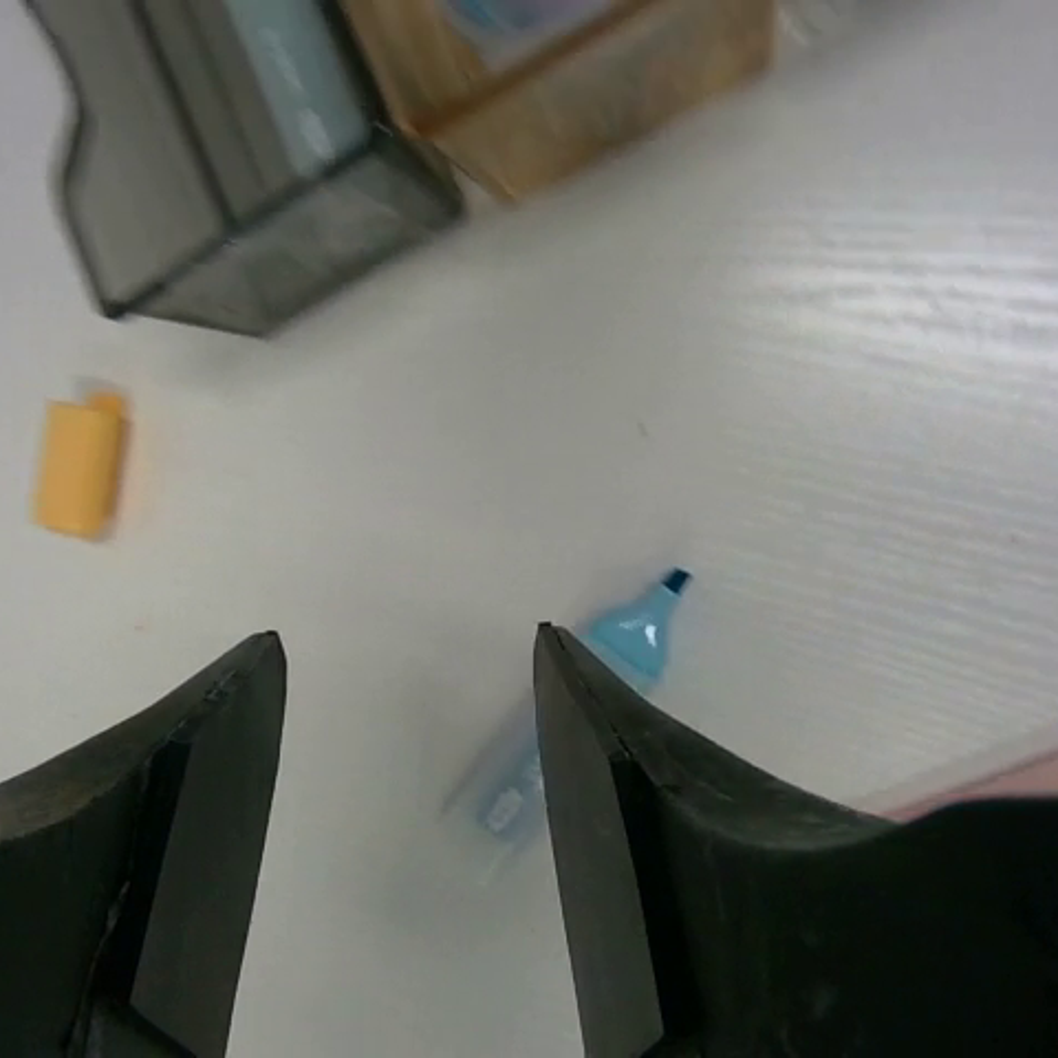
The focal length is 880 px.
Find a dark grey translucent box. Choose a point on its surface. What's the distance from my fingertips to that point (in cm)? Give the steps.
Where the fingertips would meet: pixel (408, 648), depth: about 14.9 cm
Dark grey translucent box: pixel (236, 177), depth: about 18.7 cm
Ahead = object depth - fingertip depth = 18.7 - 14.9 = 3.8 cm
Right of the fingertips: about -3.8 cm
Down from the fingertips: about -9.6 cm
Total distance = sqrt(ahead^2 + right^2 + down^2) = sqrt(3.8^2 + (-3.8)^2 + (-9.6)^2) = 11.0 cm
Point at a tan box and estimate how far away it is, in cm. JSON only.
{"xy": [525, 122], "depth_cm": 18.1}
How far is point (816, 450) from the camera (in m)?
0.207
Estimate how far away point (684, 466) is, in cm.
21.8
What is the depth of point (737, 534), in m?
0.214
